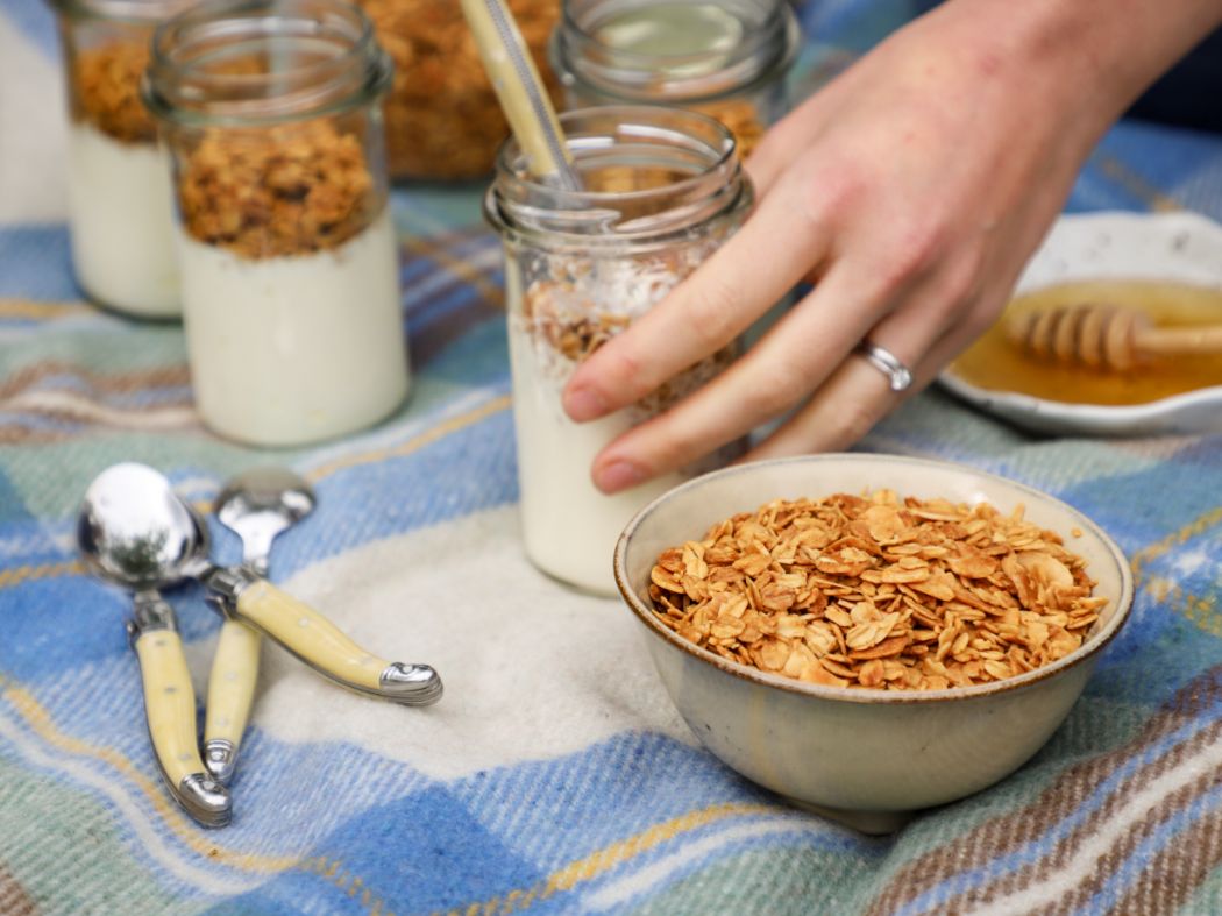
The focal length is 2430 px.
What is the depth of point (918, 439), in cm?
71.4
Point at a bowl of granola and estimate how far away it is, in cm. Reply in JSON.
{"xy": [872, 623], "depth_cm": 55.4}
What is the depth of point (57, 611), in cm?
66.6
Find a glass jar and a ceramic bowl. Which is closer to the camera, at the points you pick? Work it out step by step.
Glass jar: pixel (602, 297), depth ~ 63.8 cm
Ceramic bowl: pixel (860, 722), depth ~ 53.4 cm
Depths: 53.4 < 63.8
Closer: ceramic bowl
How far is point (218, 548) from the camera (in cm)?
69.2
